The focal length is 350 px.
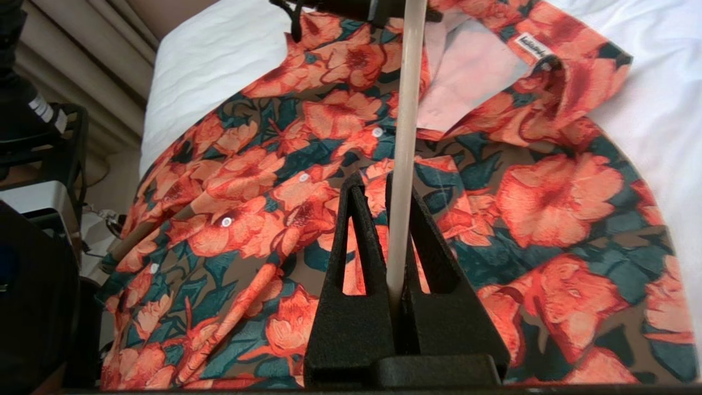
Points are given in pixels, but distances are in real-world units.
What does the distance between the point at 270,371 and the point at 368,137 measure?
26.1 cm

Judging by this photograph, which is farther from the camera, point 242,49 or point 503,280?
point 242,49

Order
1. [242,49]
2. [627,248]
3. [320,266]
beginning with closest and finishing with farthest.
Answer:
1. [627,248]
2. [320,266]
3. [242,49]

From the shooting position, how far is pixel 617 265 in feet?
0.79

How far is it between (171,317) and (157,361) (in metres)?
0.04

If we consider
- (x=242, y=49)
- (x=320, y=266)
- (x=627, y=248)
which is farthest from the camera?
(x=242, y=49)

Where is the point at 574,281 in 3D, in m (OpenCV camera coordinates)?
(0.156, 0.058, 0.244)

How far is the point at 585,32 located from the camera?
358 millimetres

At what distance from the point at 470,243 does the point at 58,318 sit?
0.48 meters

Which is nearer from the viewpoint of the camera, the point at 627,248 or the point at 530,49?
the point at 627,248

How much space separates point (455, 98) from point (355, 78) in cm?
15.1

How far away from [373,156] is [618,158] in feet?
0.73

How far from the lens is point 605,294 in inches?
9.31

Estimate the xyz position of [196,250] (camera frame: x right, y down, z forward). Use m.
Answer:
(-0.184, 0.063, 0.420)

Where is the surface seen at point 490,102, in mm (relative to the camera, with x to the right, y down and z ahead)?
(116, -80, 295)

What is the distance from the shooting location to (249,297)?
13.18 inches

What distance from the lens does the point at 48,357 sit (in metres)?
0.39

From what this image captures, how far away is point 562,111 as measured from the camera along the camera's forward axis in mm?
293

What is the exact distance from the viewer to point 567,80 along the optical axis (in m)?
0.28

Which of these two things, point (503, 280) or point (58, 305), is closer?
point (503, 280)

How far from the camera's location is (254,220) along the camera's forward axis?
41.3 cm

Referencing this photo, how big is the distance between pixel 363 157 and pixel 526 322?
233mm

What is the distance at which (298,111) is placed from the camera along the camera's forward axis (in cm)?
47.7
